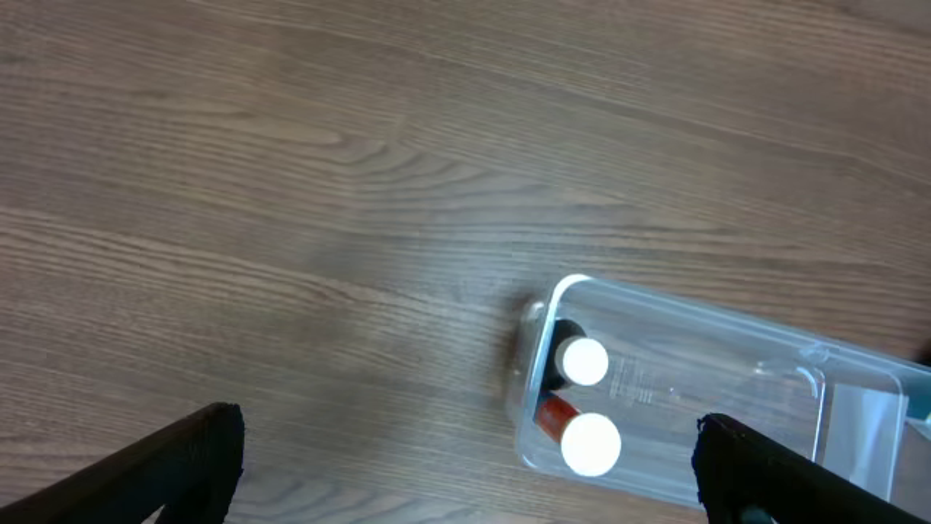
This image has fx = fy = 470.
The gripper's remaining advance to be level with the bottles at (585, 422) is 0.13 meters.
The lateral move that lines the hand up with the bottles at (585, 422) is 0.07 meters to the right.
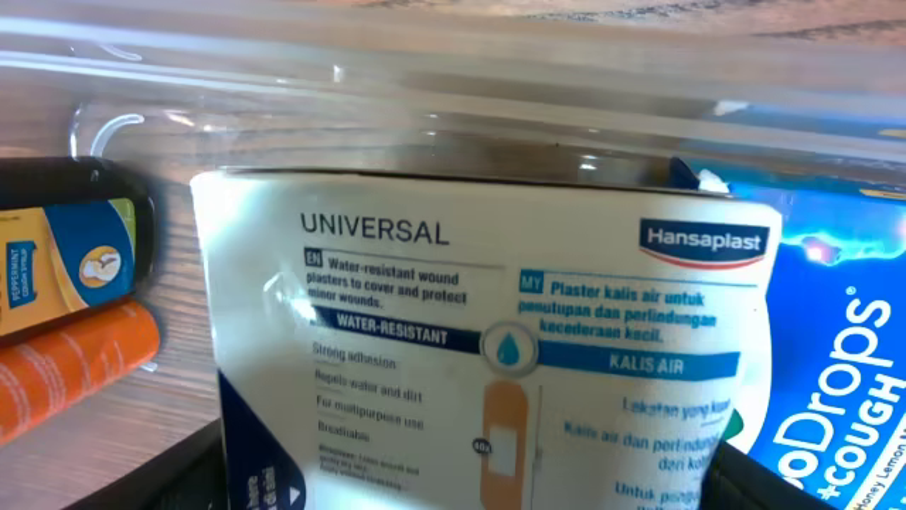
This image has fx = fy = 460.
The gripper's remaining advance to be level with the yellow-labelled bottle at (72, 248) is 0.06 meters.
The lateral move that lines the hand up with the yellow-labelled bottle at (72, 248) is 0.12 meters to the left.
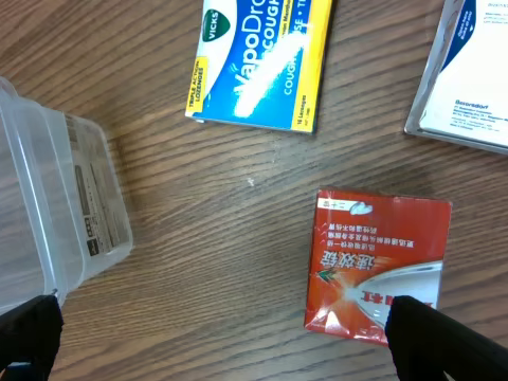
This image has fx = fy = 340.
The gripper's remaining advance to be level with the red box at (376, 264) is 0.09 meters.
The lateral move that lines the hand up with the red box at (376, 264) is 0.09 meters to the right.
